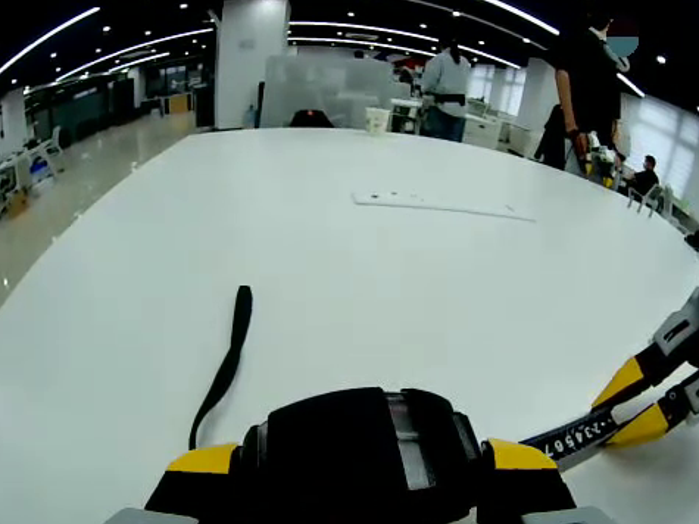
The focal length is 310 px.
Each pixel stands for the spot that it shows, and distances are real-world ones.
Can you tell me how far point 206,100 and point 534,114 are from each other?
19.213ft

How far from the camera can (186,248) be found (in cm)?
30.0

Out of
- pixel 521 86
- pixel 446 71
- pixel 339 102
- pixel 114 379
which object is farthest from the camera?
pixel 521 86

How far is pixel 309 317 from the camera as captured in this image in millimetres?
229

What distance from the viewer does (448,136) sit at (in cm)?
262.8

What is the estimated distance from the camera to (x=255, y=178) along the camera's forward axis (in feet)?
1.572

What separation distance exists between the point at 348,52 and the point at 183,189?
6.327m

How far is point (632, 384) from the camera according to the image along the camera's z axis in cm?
13.4

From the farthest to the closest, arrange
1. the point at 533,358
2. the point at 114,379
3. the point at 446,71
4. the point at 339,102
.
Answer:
the point at 446,71, the point at 339,102, the point at 533,358, the point at 114,379

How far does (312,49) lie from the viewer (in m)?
5.191

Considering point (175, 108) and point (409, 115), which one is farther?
point (175, 108)

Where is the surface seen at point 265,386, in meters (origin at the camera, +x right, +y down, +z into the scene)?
(-0.053, 0.075, 0.175)

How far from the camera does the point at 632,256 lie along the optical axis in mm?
424

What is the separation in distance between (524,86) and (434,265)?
6749 mm

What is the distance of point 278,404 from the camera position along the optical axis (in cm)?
16.6

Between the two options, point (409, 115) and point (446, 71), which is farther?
point (409, 115)

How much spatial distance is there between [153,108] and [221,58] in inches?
61.24

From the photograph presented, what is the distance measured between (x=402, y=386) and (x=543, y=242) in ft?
1.117

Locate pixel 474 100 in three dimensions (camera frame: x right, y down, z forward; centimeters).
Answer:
(211.8, -292.6, 466.7)

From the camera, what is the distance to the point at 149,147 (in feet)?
11.383

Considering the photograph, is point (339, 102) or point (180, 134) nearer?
point (339, 102)

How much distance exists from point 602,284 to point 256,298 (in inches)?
16.38

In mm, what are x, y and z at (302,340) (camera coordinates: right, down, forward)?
(-33, 54, 209)
